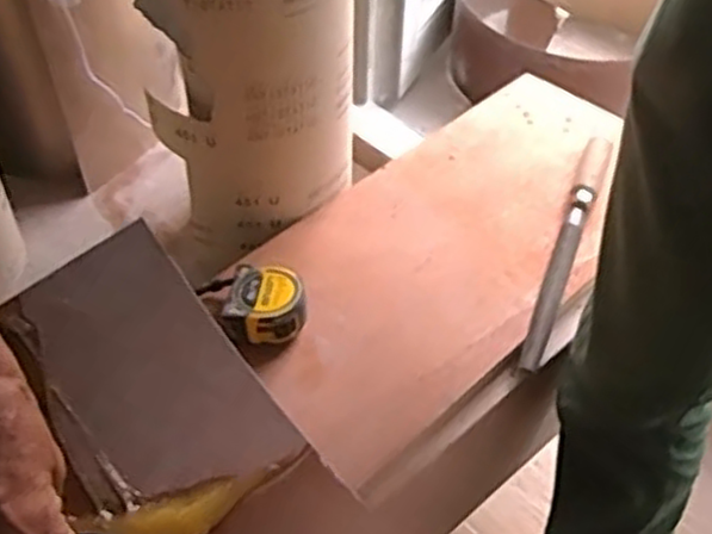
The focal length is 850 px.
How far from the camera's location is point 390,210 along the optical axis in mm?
840

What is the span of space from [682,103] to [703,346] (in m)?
0.190

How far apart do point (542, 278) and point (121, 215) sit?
1.492 feet

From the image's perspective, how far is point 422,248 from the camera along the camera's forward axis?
0.814 metres

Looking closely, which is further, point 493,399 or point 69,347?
point 493,399

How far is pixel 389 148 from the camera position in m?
1.773

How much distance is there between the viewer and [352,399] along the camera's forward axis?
686 millimetres

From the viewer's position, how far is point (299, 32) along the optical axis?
2.272ft

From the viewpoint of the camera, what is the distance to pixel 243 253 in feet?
2.737

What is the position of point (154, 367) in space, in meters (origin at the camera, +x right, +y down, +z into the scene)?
(-0.108, 0.054, 0.450)

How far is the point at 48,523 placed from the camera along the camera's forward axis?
0.304 metres

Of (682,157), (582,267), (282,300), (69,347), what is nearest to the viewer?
(69,347)

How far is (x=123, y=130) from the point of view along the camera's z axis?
94.7 centimetres

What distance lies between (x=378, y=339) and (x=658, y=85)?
1.044 ft

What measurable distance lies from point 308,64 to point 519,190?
0.276m

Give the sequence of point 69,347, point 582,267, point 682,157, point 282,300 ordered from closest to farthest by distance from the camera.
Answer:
1. point 69,347
2. point 682,157
3. point 282,300
4. point 582,267

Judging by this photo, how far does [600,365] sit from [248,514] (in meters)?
0.316

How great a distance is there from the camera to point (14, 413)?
314 mm

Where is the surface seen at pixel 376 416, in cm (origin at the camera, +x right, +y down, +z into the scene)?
(1.6, 11.9, 67.2)

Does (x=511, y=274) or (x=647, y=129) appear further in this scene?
(x=511, y=274)

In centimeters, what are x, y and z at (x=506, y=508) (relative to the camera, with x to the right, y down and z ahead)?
(19.2, 30.9, 109.1)

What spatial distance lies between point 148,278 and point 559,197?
0.515m

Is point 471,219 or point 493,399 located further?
point 471,219
